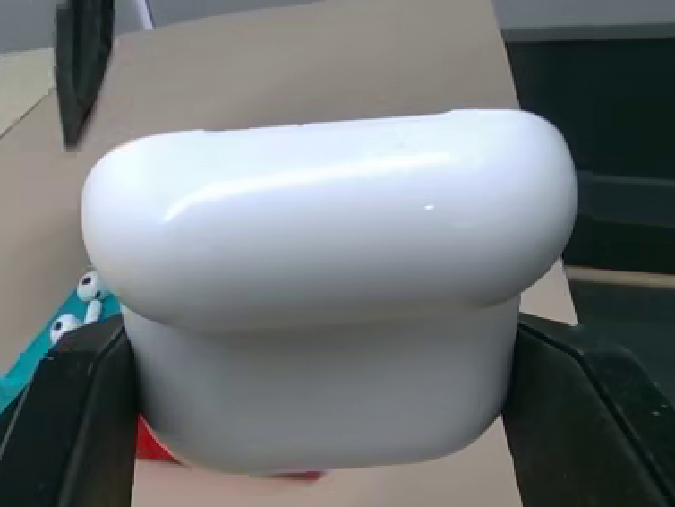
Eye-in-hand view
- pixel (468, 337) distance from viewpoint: 8.6 centimeters
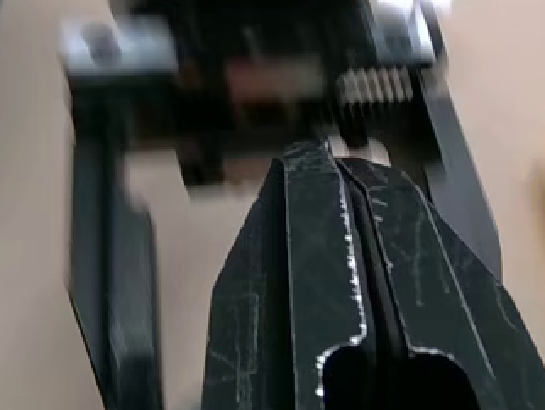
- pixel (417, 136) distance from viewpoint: 13.9 centimeters
